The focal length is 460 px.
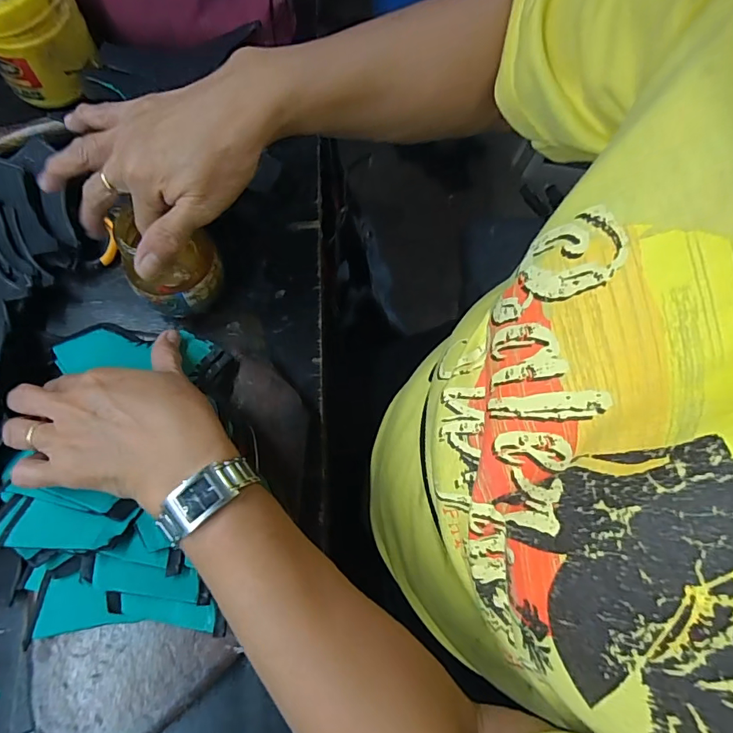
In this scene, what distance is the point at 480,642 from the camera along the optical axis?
1.022 feet

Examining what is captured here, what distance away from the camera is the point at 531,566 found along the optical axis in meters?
0.206

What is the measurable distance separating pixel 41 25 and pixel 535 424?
1.671 ft

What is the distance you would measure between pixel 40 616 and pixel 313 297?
0.976 ft

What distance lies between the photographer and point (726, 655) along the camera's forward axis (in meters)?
0.147

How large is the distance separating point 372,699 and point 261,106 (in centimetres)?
31.0

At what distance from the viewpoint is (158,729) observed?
0.849 feet

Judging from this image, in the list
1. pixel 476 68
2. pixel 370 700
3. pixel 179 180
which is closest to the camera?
pixel 370 700

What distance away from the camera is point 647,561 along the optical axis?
0.169 metres

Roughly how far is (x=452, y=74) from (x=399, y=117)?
0.135 ft

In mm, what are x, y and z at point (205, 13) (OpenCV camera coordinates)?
(-156, -336, 430)

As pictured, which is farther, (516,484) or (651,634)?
(516,484)

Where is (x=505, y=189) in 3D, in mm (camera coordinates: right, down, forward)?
(305, -403, 1109)

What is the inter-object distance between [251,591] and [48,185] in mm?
304

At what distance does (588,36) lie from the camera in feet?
0.842

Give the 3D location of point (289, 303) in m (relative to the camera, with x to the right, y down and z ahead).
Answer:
(-0.069, -0.054, 0.387)

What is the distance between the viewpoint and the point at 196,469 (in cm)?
22.1

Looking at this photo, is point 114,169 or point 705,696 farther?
point 114,169

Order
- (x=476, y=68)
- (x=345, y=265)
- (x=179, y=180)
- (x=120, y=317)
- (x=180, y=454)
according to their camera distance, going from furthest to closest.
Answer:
(x=345, y=265) > (x=120, y=317) > (x=476, y=68) > (x=179, y=180) > (x=180, y=454)

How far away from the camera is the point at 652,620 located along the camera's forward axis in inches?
6.48

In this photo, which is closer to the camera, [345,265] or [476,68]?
[476,68]

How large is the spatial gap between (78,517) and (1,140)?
38.4 centimetres

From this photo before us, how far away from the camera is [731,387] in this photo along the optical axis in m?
0.164
